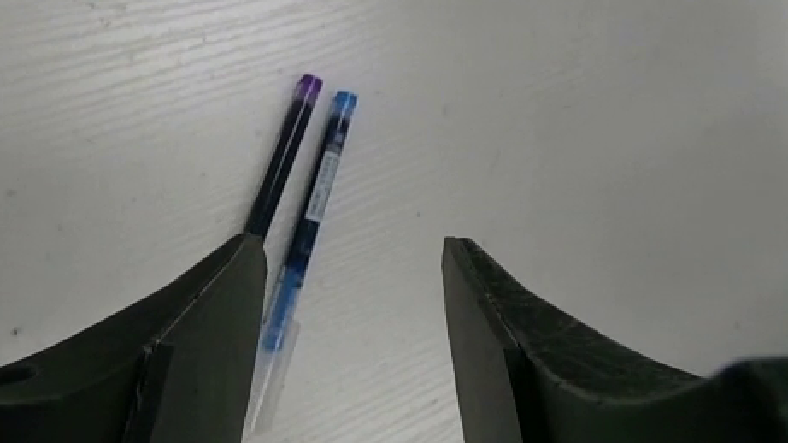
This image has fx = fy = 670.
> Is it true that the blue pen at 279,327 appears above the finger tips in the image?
No
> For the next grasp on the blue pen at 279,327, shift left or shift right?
Left
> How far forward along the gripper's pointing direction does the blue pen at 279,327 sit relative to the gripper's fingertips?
3.8 cm
